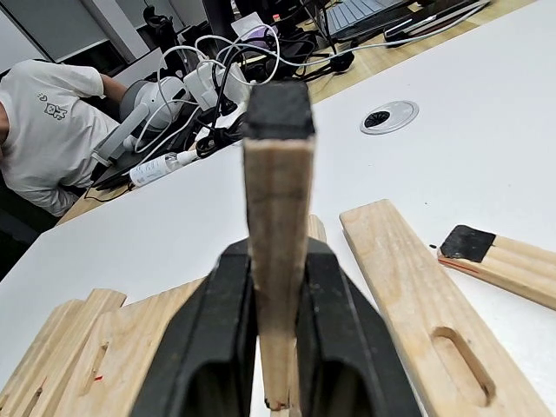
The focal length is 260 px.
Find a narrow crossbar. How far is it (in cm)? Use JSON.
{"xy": [278, 217], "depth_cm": 5.6}
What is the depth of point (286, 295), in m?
0.069
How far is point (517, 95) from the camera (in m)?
0.221
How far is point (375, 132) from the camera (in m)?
0.279
